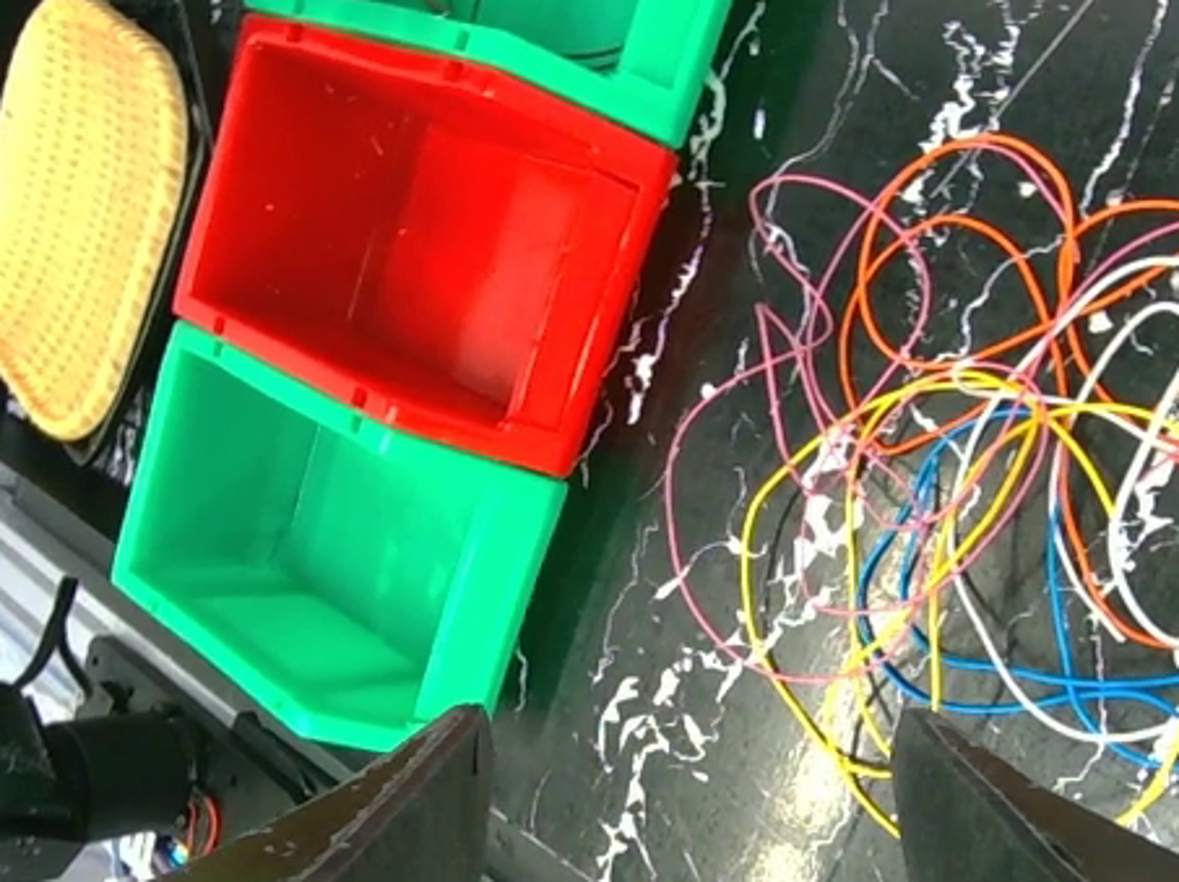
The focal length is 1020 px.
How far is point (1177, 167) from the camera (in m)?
0.291
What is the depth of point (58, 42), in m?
0.519
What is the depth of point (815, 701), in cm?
35.3
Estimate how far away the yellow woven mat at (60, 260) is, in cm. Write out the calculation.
Physical size ≈ 19.9 cm
Edge pixels: (20, 404), (130, 19)
Size in pixels = √((130 − 20)² + (404 − 19)²) = 400 px
Depth = focal length × physical size / size in pixels = 1020 × 19.9 / 400 = 50.7 cm
